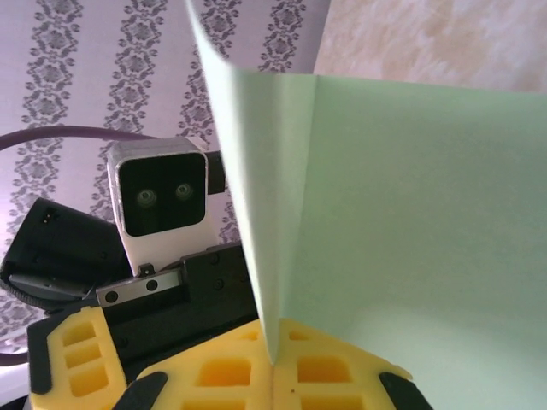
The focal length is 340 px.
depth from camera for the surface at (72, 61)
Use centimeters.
52.7 cm

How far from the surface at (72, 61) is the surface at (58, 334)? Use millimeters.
544 mm

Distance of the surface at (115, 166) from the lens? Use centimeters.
13.5 cm

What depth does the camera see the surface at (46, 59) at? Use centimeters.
51.6 cm

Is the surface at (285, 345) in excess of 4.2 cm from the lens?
yes

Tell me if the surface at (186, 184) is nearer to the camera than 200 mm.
yes

